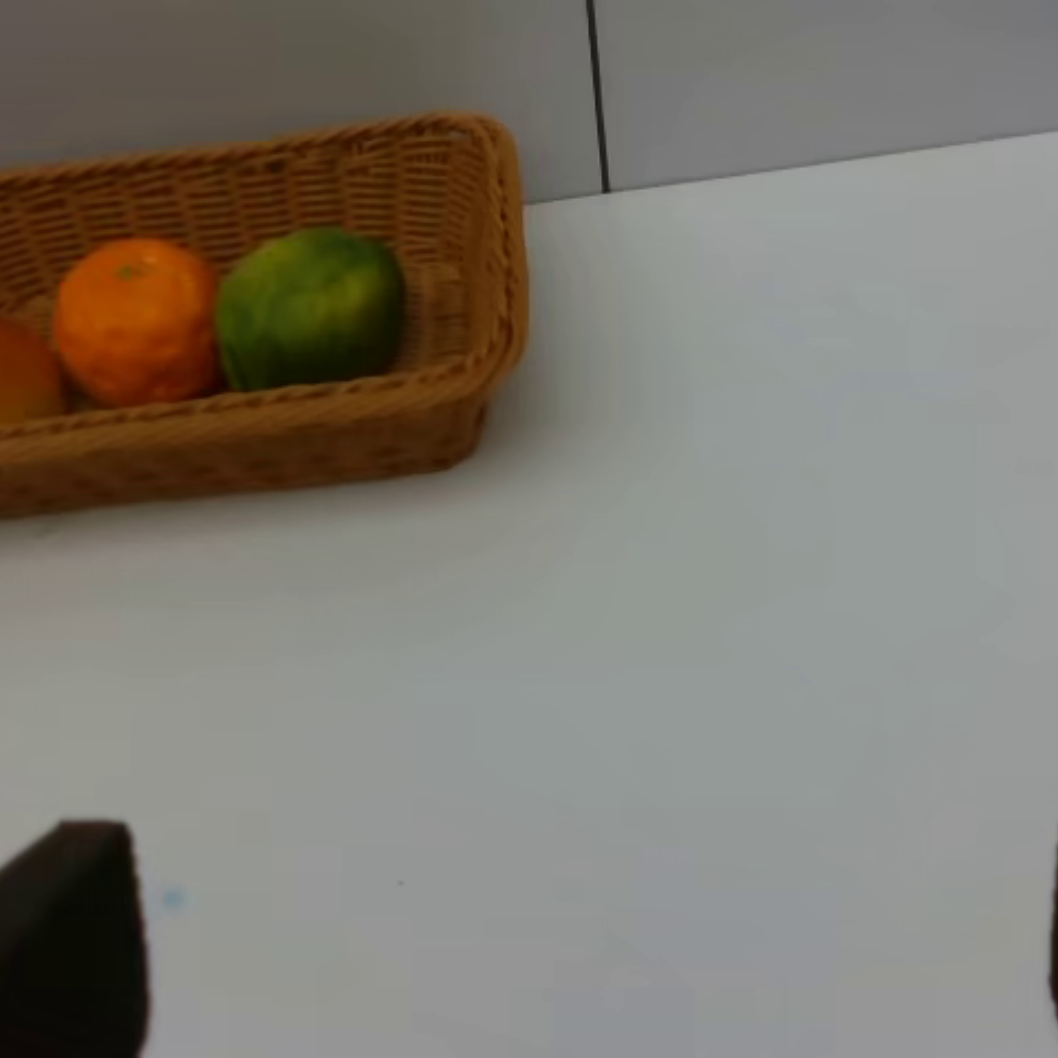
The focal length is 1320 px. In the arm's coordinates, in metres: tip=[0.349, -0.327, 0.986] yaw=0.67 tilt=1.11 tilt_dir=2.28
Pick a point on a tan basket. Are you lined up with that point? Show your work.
Tan basket: at (179, 455)
Where the gripper would land, going straight down: below the image
Error right in the image ≈ -0.163 m
Error up in the image ≈ 0.304 m
Image right, in the arm's axes = (cos(yaw), sin(yaw)) = (cos(0.67), sin(0.67)) = (0.784, 0.621)
Image up, in the arm's axes = (-sin(yaw), cos(yaw)) = (-0.621, 0.784)
Move = error right · image right + error up · image up = -0.163 · (0.784, 0.621) + 0.304 · (-0.621, 0.784) = (-0.317, 0.137) m
Goal = tip + move = (0.349, -0.327) + (-0.317, 0.137) = (0.032, -0.190) m
Length of the move = √((-0.317)² + 0.137²) = 0.345 m
Lined up (within 0.02 m)? 0.345 ≥ 0.02, so no
